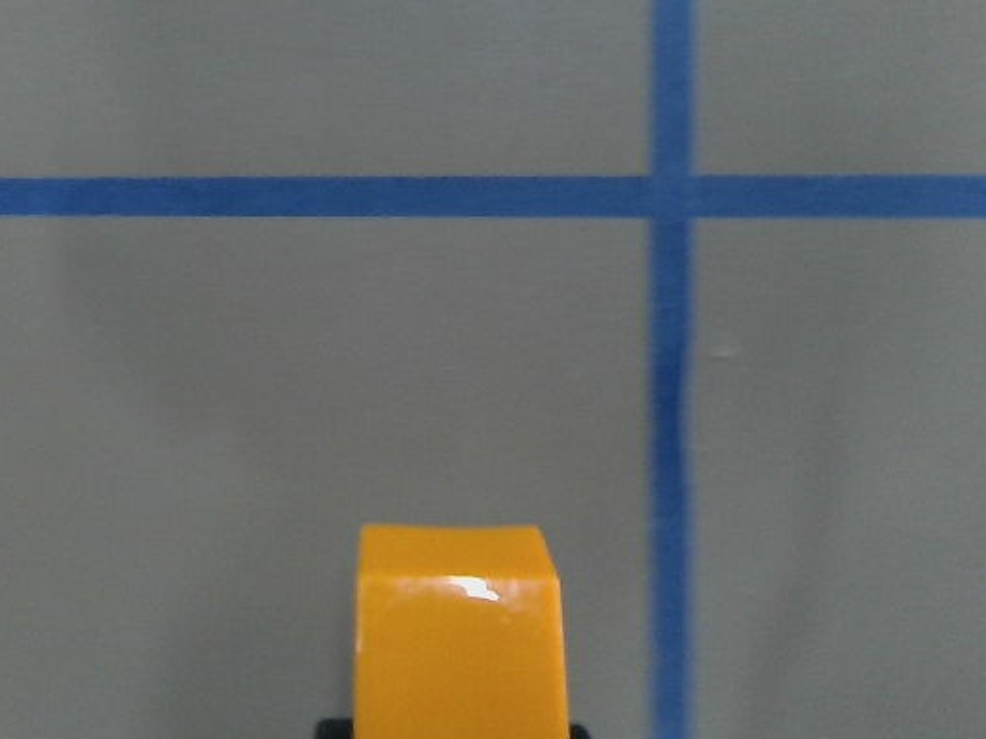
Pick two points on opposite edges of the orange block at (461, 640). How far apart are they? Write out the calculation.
Actual size ~ 3.1 cm
Edge pixels: (356, 640), (563, 640)
Size in pixels = 563 - 356 = 207 px
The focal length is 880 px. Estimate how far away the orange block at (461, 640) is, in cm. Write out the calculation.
Depth = focal length * actual size / size in pixels = 880 * 3.1 / 207 = 13.2 cm
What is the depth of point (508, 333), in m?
0.22
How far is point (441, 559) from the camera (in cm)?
13.9
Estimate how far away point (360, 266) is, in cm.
22.0
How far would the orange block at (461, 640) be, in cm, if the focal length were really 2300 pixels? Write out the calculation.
Depth = focal length * actual size / size in pixels = 2300 * 3.1 / 207 = 34.4 cm
